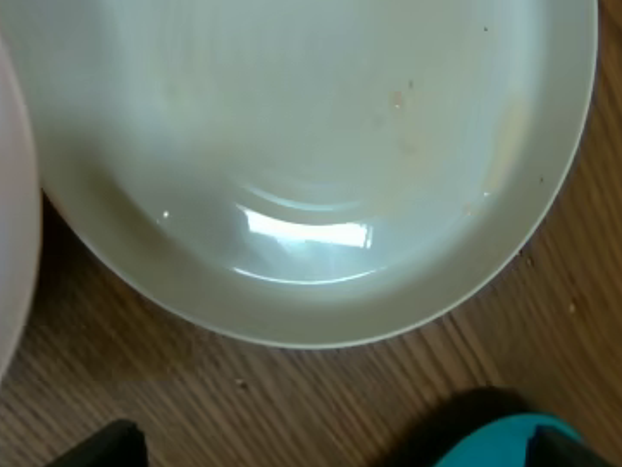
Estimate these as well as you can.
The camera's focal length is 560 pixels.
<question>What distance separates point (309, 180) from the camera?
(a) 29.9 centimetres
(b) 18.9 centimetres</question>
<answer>(b) 18.9 centimetres</answer>
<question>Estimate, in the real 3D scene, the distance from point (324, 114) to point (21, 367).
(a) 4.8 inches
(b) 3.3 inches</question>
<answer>(a) 4.8 inches</answer>
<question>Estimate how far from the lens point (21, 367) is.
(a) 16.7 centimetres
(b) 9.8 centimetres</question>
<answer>(a) 16.7 centimetres</answer>
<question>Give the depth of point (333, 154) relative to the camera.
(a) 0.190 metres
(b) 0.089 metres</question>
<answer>(a) 0.190 metres</answer>
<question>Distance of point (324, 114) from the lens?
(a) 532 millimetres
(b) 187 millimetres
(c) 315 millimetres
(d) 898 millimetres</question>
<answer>(b) 187 millimetres</answer>
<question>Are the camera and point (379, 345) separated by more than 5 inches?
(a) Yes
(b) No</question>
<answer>(a) Yes</answer>
